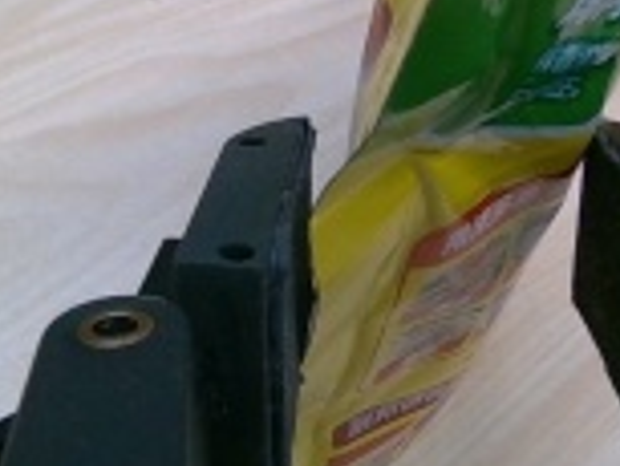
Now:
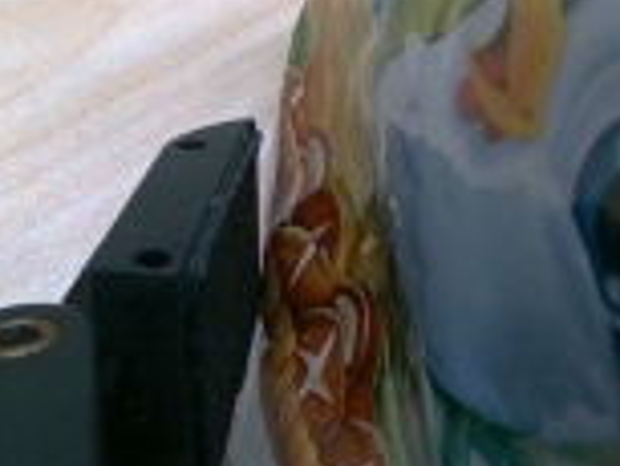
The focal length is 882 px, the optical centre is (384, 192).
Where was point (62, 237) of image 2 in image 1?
hidden
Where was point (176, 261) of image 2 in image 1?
on the gripper
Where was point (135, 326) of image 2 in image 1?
on the gripper
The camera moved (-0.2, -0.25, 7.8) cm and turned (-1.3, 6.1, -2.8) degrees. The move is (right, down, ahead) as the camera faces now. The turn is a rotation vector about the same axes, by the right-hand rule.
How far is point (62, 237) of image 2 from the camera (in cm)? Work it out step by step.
Match in image 1: hidden, so can't triangulate
Estimated depth ≈ 12.3 cm
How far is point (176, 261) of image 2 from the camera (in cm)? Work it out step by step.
Match in image 1: it moves with the camera, so can't triangulate
Estimated depth ≈ 7.5 cm
